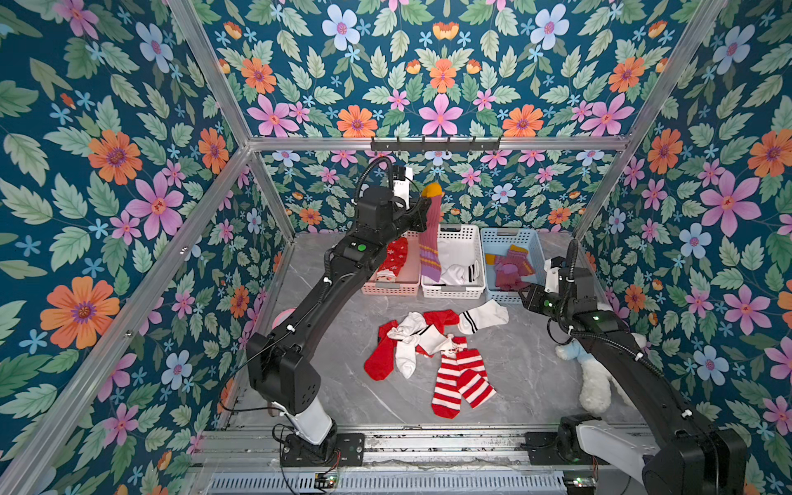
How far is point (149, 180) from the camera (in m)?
0.632
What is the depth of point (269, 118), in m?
0.901
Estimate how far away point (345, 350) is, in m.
0.929
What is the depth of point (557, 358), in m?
0.887
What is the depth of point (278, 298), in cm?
104.4
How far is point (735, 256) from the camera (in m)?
0.655
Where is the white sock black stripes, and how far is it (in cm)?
(473, 269), 107.7 cm
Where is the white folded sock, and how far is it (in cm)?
(491, 313), 99.1 cm
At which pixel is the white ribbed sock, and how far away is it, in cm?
(413, 332), 92.2 cm
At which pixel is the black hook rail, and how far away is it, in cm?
(447, 145), 93.1 cm
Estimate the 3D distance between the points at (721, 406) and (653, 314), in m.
0.268
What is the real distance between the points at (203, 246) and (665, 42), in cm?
128.9
